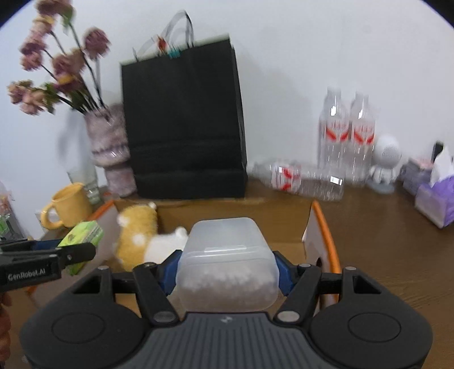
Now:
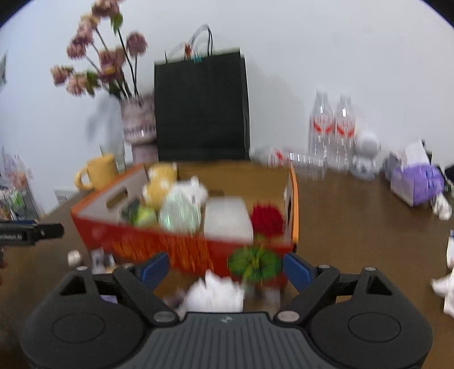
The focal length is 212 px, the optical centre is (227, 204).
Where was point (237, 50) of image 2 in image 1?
[226, 38]
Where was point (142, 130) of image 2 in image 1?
[112, 150]
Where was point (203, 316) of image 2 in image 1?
on the gripper
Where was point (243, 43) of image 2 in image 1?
[233, 32]
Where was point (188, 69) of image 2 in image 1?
[164, 68]
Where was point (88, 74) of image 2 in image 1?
[48, 86]
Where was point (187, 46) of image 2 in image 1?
[161, 39]
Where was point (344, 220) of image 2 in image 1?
[378, 265]
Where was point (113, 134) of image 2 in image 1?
[85, 152]
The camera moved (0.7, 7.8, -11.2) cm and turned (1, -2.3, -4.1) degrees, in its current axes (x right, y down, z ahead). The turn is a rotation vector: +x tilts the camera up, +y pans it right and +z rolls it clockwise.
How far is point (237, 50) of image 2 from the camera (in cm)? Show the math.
In image 1: (226, 38)
Lens distortion: too large to triangulate
Depth: about 39.9 cm
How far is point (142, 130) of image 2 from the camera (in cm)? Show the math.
In image 1: (112, 150)
Lens distortion: too large to triangulate
Depth: about 56.5 cm
